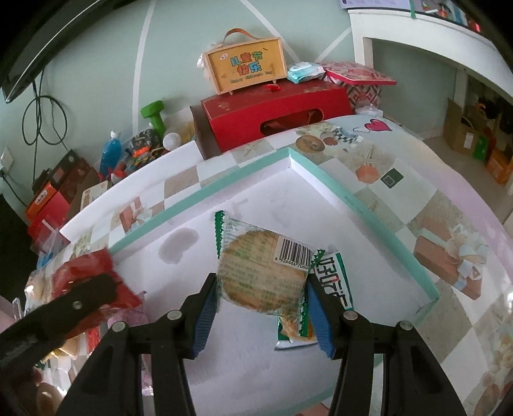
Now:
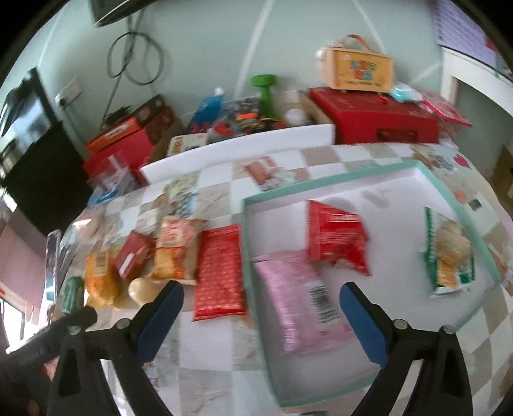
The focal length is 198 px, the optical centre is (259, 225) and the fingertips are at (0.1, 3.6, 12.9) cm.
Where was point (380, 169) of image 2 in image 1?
[235, 175]
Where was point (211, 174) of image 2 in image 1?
[99, 227]
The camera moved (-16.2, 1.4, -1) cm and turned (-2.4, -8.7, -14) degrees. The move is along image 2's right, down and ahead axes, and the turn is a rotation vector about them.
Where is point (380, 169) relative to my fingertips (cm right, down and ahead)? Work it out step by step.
Match in image 1: (235, 175)
Lens distortion: too large to triangulate
Depth by eye ≈ 23.8 cm
Right of the camera ≈ 17.4 cm
Down from the camera ≈ -8.1 cm
Offset = (right, down, depth) - fingertips = (17.4, -8.1, 23.8) - (0.1, 3.6, 12.9) = (17.3, -11.7, 10.9) cm
Is that point where the fingertips would close? no
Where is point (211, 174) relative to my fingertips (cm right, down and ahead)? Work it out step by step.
Match in image 1: (99, 227)
Lens distortion: too large to triangulate
Depth by eye ≈ 33.1 cm
Right of the camera ≈ -8.5 cm
Down from the camera ≈ -9.1 cm
Offset = (right, down, depth) - fingertips = (-8.5, -9.1, 33.1) - (0.1, 3.6, 12.9) = (-8.6, -12.7, 20.2) cm
Is that point where the fingertips would close? no
